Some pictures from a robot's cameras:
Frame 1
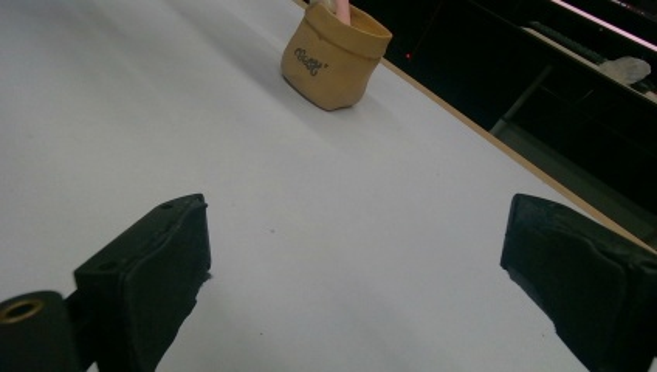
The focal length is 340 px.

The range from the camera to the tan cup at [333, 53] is 0.280 m.
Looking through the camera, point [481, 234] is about 0.264 m away.
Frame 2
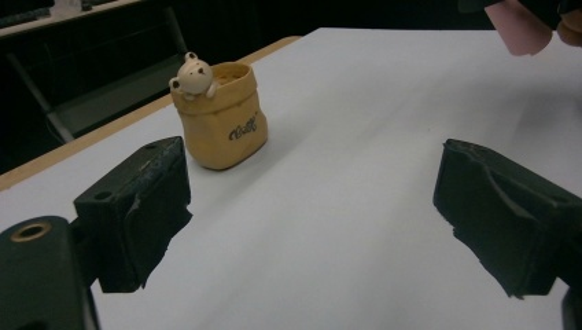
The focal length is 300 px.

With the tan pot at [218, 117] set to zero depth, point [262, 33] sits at 1.245 m.
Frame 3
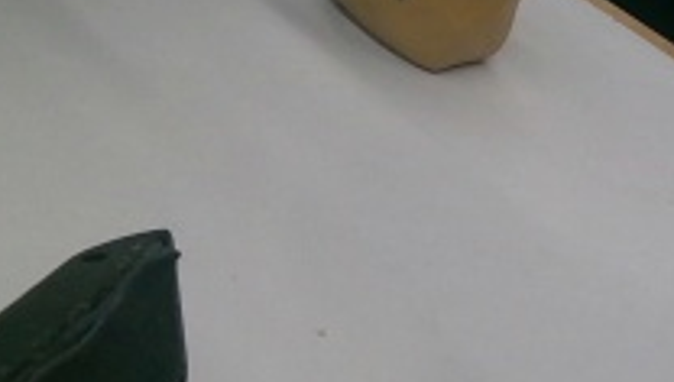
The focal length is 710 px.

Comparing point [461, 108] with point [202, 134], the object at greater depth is point [461, 108].
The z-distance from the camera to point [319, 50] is 0.292 m.
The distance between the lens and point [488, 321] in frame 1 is 0.199 m.
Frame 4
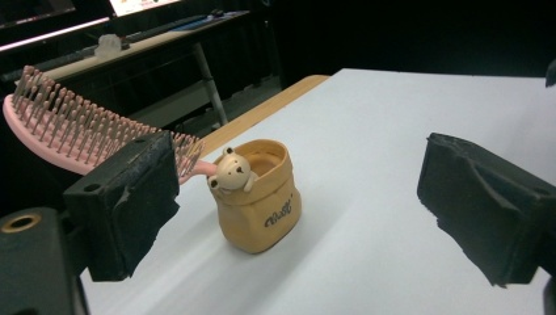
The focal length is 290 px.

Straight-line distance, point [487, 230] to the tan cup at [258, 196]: 0.180 m.
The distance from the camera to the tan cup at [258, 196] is 0.237 m.
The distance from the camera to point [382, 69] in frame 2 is 0.424 m.
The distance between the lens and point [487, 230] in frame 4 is 0.072 m.
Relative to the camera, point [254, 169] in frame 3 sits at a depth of 0.221 m.
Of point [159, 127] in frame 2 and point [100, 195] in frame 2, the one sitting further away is point [159, 127] in frame 2.
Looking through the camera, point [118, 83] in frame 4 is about 1.569 m away.
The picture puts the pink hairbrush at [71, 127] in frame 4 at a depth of 0.179 m.
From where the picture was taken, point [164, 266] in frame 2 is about 0.207 m away.
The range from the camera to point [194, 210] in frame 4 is 0.341 m.
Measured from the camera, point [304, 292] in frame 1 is 0.166 m away.
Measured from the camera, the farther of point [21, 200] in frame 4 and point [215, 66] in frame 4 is point [215, 66] in frame 4.
